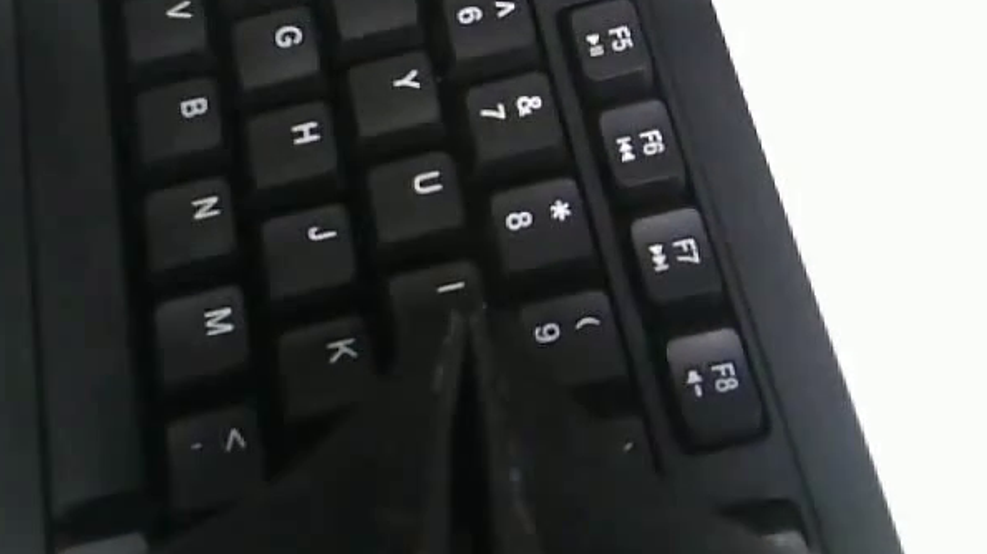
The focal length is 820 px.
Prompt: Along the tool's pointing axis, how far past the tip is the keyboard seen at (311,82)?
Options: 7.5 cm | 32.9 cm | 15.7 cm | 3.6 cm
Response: 3.6 cm

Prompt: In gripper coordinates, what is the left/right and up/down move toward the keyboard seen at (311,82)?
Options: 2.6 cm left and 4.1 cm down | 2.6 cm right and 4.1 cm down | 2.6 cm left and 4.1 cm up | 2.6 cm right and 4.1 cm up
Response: 2.6 cm left and 4.1 cm up

